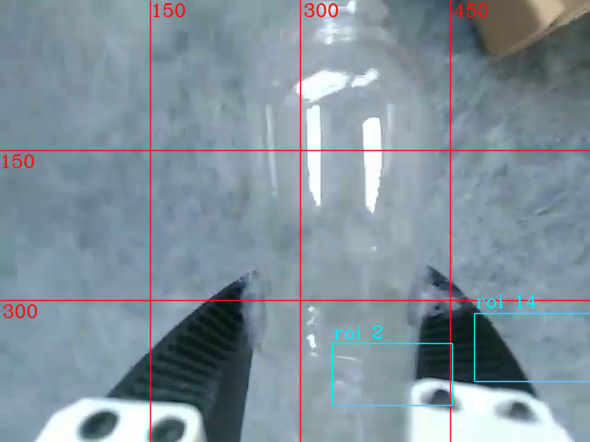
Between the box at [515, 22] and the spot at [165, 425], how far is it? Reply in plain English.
Somewhere around 5.1 inches.
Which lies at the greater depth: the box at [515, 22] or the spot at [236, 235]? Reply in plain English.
The spot at [236, 235] is further away.
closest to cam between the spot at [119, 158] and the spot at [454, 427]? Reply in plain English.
The closer one is the spot at [454, 427].
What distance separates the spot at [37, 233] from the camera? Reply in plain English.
Depth: 6.9 inches.
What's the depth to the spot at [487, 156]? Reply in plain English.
Estimated at 5.7 inches.
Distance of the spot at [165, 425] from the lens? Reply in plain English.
The camera is 2.9 inches from the spot at [165, 425].
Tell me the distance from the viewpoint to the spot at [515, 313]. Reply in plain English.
The spot at [515, 313] sits about 6.0 inches away.
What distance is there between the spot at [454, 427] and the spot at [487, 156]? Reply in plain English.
roughly 4.0 inches
